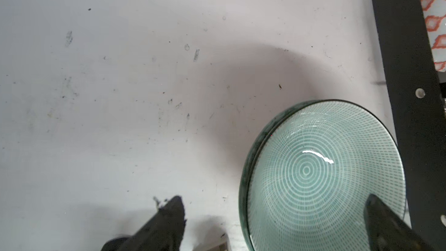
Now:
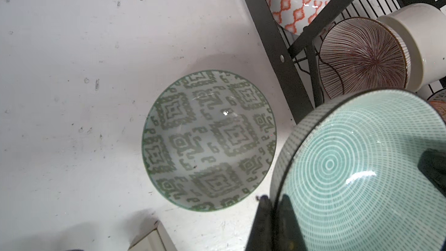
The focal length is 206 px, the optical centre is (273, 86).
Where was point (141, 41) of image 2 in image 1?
[249, 19]
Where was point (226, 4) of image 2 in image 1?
[344, 1]
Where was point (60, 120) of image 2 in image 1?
[153, 84]
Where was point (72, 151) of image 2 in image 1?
[157, 123]
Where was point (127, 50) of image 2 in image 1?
[233, 25]
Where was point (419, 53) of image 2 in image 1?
out of view
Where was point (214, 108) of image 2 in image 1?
hidden
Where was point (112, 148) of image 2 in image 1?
[196, 133]
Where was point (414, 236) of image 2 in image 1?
out of view
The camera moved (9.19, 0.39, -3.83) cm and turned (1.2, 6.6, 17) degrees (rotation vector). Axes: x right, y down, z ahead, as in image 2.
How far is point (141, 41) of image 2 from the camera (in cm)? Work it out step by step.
Match in image 1: (249, 19)
Lens distortion: small
Corrected for the turn = (249, 19) rotated by (-1.2, -6.6, -17) degrees = (207, 36)
Parallax in x = 207 - 141 = 66 px
Pixels from centre = 207 - 273 = -66 px
Depth = (focal length · move right - pixels from centre · move ahead) / parallax = (206 · 9.19 - (-66) · (-3.83)) / 66 = (1893.14 - 252.78) / 66 = 1640.36 / 66 = 24.9 cm
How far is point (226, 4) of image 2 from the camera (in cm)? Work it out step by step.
Match in image 1: (344, 1)
Lens distortion: small, but non-square pixels can throw off triangulation
Depth by eye ≈ 29.1 cm
